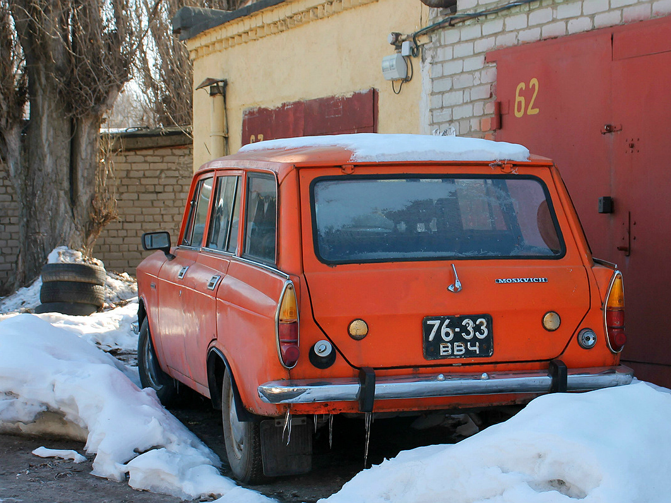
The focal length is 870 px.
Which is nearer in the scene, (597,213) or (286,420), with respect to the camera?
(286,420)

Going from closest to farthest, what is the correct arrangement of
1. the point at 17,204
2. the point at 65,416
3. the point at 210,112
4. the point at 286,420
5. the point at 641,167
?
1. the point at 286,420
2. the point at 65,416
3. the point at 641,167
4. the point at 210,112
5. the point at 17,204

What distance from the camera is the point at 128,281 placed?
16003 millimetres

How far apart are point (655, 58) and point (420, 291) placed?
3.71 meters

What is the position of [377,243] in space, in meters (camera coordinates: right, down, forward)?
(0.21, -0.04, 4.33)

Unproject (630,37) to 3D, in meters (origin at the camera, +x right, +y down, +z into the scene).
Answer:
(2.37, -1.72, 6.92)

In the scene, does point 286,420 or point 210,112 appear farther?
point 210,112

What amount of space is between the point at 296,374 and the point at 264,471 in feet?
2.28

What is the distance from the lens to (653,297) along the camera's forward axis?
22.0 feet

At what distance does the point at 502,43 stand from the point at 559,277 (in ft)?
15.2

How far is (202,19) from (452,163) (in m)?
10.7

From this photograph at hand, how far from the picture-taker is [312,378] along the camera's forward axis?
396 cm

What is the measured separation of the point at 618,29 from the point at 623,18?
118 mm

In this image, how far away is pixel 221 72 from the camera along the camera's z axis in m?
13.7

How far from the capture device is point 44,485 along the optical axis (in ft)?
15.2

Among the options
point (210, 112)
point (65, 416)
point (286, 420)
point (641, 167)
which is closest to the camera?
point (286, 420)

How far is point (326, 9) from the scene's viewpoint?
11.1 meters

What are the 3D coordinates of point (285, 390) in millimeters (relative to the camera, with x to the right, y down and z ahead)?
(-224, 617, 3851)

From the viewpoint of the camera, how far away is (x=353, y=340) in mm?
4027

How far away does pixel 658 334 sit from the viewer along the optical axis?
21.9 feet

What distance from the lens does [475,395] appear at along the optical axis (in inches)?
164

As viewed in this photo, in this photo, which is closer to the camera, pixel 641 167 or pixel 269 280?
pixel 269 280

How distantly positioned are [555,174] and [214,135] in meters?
9.75
